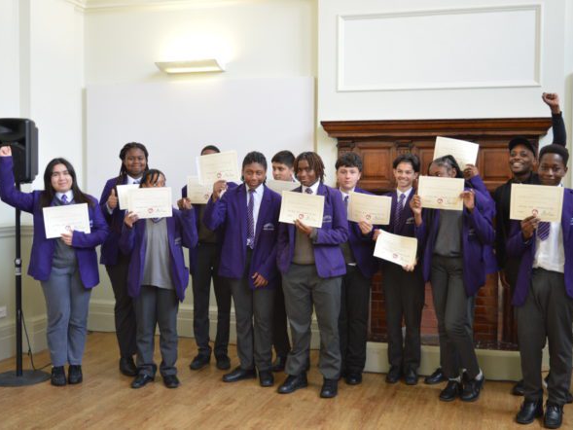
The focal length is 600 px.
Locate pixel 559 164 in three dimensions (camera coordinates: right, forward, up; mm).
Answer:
(1462, 3160, 268)

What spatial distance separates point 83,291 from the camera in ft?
13.4

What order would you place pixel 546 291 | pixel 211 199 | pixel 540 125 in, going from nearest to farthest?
1. pixel 546 291
2. pixel 211 199
3. pixel 540 125

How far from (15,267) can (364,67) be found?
3218 millimetres

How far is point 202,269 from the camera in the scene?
4546 mm

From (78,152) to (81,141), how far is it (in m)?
0.12

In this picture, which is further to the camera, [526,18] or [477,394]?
[526,18]

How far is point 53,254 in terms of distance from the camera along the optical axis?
3999 millimetres

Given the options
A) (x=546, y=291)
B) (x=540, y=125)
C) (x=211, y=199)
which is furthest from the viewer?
(x=540, y=125)

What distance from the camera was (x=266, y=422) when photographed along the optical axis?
3360 millimetres

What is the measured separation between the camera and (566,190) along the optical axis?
324 cm

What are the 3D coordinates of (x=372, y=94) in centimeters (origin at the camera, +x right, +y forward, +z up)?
(73, 504, 102)

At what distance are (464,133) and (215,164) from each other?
218 cm

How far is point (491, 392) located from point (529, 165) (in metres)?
1.49

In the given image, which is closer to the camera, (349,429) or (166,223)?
(349,429)

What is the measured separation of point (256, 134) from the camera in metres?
5.36

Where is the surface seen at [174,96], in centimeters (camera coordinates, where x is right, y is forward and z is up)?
(-104, 557, 110)

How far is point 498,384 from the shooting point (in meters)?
4.03

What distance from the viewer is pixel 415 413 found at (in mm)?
3506

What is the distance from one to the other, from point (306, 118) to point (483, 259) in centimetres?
223

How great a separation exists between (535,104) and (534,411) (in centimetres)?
248

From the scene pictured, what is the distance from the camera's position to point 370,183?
4993 mm

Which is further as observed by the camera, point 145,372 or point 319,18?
point 319,18
